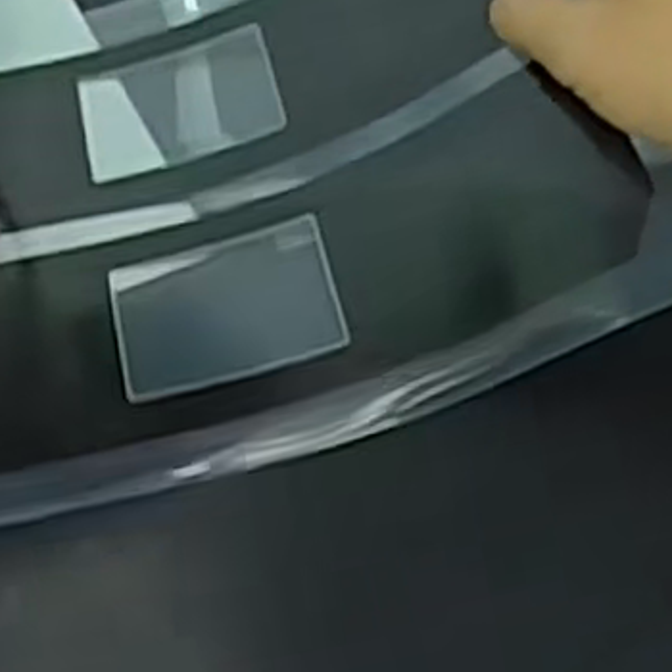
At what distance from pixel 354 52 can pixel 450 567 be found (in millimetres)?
183

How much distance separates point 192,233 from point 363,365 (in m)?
0.08

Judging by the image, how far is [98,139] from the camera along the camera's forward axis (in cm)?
48.2

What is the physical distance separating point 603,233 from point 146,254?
0.477ft

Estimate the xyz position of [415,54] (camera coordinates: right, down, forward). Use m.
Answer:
(0.026, -0.092, 0.461)

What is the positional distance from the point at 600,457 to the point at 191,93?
0.646 feet

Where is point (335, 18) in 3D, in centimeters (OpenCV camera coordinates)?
(0.0, -10.9, 48.3)

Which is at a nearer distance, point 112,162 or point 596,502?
point 596,502

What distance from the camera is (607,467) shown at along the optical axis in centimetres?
38.8

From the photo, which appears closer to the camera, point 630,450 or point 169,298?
point 630,450

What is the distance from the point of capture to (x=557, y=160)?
0.42 meters

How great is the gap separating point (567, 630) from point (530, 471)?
0.05m

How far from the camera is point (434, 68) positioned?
1.493ft

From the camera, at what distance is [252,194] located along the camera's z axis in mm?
456

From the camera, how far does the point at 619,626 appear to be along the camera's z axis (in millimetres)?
365

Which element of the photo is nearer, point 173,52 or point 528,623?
point 528,623

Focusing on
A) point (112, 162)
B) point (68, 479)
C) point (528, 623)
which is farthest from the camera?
point (112, 162)

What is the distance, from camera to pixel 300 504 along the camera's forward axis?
1.310 feet

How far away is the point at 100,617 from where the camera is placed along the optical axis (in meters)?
0.39

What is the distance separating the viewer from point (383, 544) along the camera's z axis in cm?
38.9

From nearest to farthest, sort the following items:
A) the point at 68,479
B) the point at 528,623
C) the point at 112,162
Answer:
the point at 528,623 < the point at 68,479 < the point at 112,162

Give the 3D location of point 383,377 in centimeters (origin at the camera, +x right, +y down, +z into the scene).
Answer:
(1.4, 1.2, 40.9)

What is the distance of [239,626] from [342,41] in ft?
0.67
